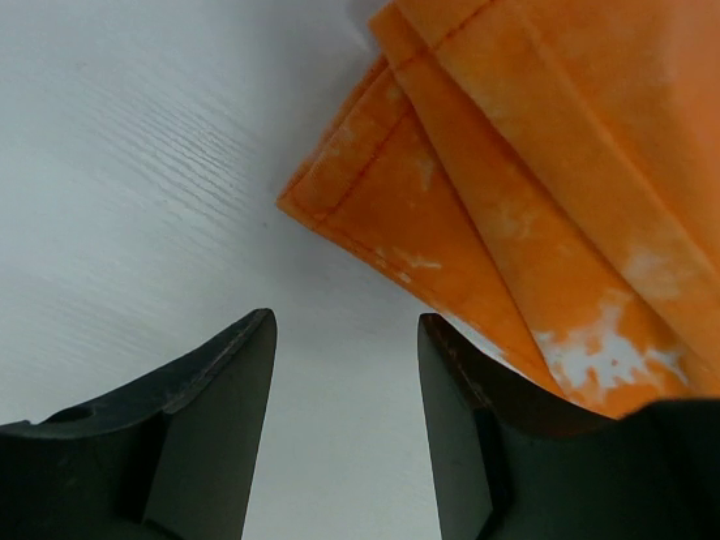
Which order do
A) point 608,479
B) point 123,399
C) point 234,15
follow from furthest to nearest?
point 234,15 > point 123,399 > point 608,479

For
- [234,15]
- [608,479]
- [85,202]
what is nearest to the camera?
[608,479]

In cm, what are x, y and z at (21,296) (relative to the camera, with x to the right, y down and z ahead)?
(-12.1, 1.0, 18.2)

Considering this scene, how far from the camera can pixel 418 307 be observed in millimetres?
194

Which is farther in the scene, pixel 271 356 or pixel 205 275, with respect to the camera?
pixel 205 275

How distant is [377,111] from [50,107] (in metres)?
0.10

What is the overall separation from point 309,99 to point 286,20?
0.02m

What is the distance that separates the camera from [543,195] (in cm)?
15.4

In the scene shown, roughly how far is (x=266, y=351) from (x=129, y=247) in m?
0.07

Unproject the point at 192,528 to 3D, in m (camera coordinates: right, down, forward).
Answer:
(-0.028, 0.043, 0.084)

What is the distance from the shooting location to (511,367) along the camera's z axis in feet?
0.66

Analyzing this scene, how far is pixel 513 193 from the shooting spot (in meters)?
0.15

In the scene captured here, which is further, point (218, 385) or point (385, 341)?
point (385, 341)

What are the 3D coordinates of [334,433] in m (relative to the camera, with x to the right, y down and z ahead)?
(-0.011, 0.071, 0.222)

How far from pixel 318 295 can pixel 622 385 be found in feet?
0.38

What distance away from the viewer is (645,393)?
184 millimetres

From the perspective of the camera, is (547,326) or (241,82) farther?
(547,326)

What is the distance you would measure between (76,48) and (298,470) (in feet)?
0.60

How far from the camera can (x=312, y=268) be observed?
18.3 centimetres

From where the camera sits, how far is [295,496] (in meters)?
0.24

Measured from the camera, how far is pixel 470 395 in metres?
0.09

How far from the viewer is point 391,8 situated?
0.440ft

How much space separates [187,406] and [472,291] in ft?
0.41
